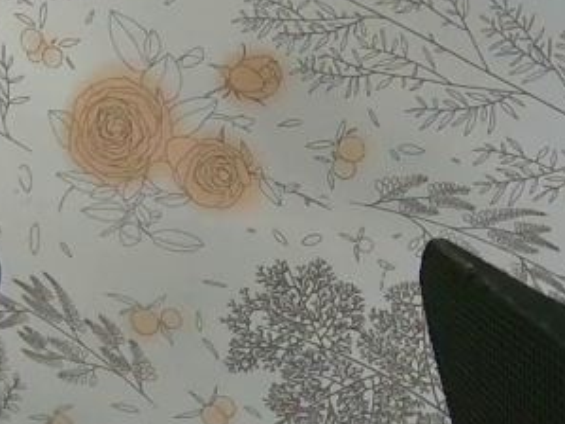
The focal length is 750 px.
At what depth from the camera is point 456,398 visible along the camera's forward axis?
0.436 ft

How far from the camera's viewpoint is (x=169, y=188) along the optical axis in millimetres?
286

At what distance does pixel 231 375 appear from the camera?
0.300 m

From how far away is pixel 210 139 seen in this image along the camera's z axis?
281 mm

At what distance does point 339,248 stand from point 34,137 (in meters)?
0.126

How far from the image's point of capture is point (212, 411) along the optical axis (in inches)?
11.98

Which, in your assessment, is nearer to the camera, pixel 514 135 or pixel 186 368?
pixel 514 135

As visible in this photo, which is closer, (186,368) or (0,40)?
(0,40)

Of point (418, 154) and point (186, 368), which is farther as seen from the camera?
point (186, 368)

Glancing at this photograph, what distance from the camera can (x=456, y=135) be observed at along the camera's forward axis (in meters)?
0.275

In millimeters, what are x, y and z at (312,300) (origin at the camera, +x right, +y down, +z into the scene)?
(11, 33, 291)

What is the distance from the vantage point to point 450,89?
272mm

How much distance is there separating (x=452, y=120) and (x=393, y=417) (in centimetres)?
11.7

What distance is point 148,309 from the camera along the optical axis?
0.297 metres

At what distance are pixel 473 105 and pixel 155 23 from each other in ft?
0.394

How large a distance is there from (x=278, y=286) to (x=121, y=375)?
0.075 meters

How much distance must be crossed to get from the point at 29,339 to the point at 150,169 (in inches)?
3.52

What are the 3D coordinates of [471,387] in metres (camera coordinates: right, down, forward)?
(0.030, 0.028, 0.125)

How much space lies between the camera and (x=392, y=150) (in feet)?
0.910

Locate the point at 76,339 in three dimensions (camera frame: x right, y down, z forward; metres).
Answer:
(-0.085, 0.052, 0.302)

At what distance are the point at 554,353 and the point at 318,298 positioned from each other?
197 millimetres
